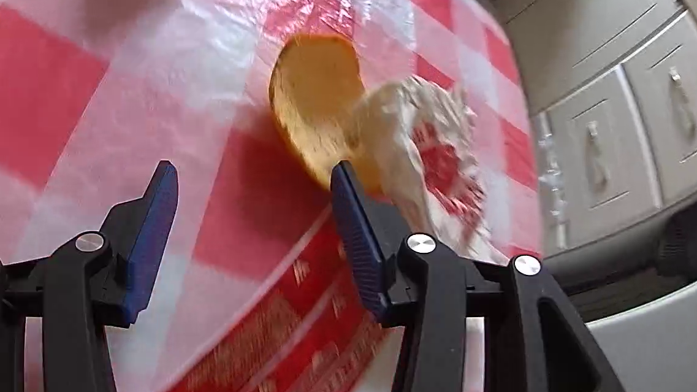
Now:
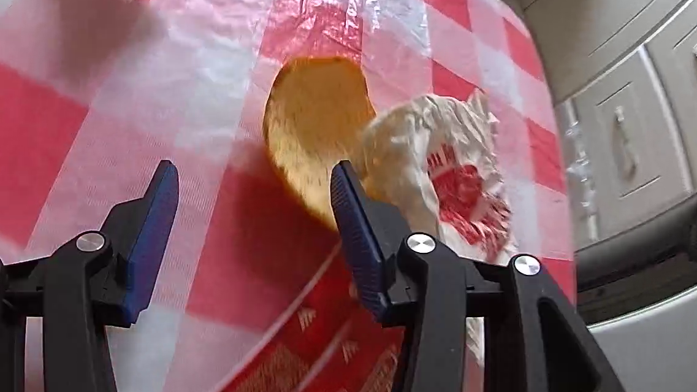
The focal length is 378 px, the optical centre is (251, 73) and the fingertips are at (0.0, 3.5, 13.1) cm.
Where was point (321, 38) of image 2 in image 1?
[317, 23]
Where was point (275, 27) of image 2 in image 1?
[277, 9]
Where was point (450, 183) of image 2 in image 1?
[431, 160]
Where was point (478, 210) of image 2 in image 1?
[455, 188]
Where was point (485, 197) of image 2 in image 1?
[461, 177]
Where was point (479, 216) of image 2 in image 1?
[456, 193]
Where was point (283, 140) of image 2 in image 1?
[285, 106]
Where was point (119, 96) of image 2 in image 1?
[136, 56]
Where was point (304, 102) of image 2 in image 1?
[304, 74]
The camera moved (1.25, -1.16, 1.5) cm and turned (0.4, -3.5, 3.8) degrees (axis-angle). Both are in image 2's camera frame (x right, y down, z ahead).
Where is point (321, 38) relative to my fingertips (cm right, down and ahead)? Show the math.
In image 1: (317, 23)
Lens distortion: small
With the camera's turn undone = (317, 23) rotated by (-0.4, 3.5, -3.8) degrees = (338, 20)
Disparity in y = 20 - 38 = -18 px
Pixels from centre = 20 - 73 = -53 px
Depth = (focal length * move down - pixels from centre * move ahead) / disparity = (378 * (-1.16) - (-53) * 1.5) / (-18) = (-438.48 - (-79.5)) / (-18) = -358.98 / (-18) = 19.9 cm
Right of the camera = (x - centre x) * depth / focal length = (321 - 251) * 19.9 / 378 = 3.7 cm
Down from the camera = (y - centre y) * depth / focal length = (38 - 73) * 19.9 / 378 = -1.8 cm
From the fingertips = (right, down, depth) - fingertips = (3.7, -1.8, 19.9) - (0.0, 3.5, 13.1) = (3.7, -5.3, 6.8) cm
Between the fingers? no
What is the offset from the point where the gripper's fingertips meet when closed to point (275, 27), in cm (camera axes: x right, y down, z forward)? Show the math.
In image 1: (277, 9)
Lens distortion: small
With the camera's turn undone = (277, 9) rotated by (-0.4, 3.5, -3.8) degrees = (296, 9)
Disparity in x = 296 - 275 = 21 px
Pixels from centre = 296 - 251 = 45 px
Depth = (focal length * move right - pixels from centre * move ahead) / disparity = (378 * 1.25 - 45 * 1.5) / 21 = (472.5 - 67.5) / 21 = 405 / 21 = 19.3 cm
Right of the camera = (x - centre x) * depth / focal length = (275 - 251) * 19.3 / 378 = 1.2 cm
Down from the camera = (y - centre y) * depth / focal length = (27 - 73) * 19.3 / 378 = -2.3 cm
From the fingertips = (right, down, depth) - fingertips = (1.2, -2.3, 19.3) - (0.0, 3.5, 13.1) = (1.2, -5.8, 6.2) cm
Between the fingers? no
